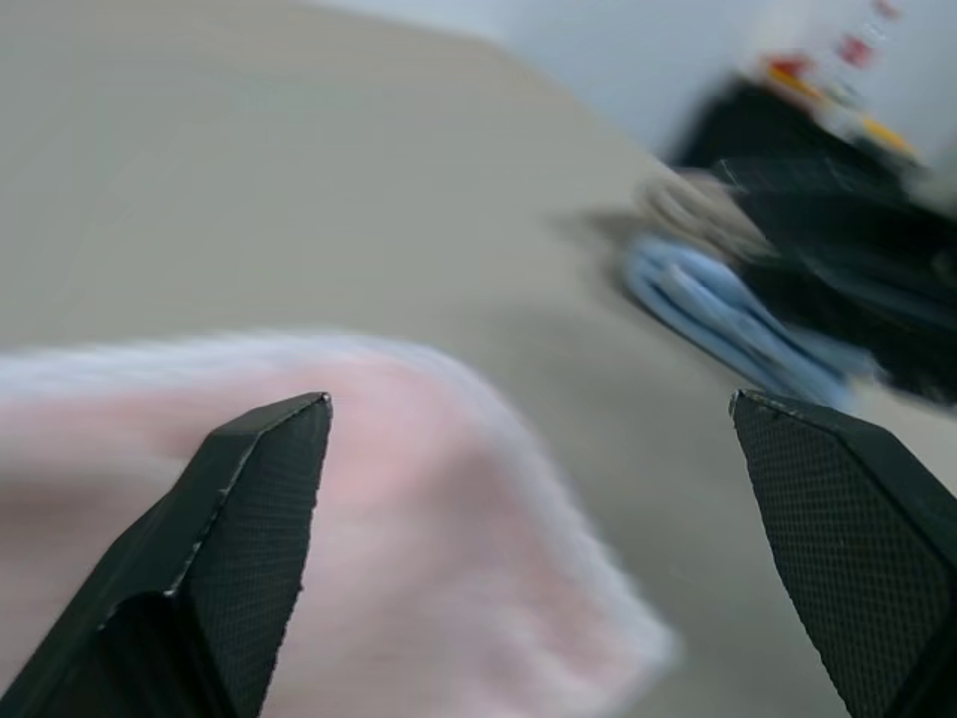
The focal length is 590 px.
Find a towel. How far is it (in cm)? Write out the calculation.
Location: (696, 295)
Opposite edges: (628, 256), (851, 393)
Size in the image = sqrt((851 - 628)**2 + (393 - 256)**2) = 262 px
Real size ~ 16.3 cm
Distance from the camera = focal length * real size / size in the image = 590 * 16.3 / 262 = 36.7 cm
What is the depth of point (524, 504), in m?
0.214
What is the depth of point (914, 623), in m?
0.060
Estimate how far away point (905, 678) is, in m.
0.062
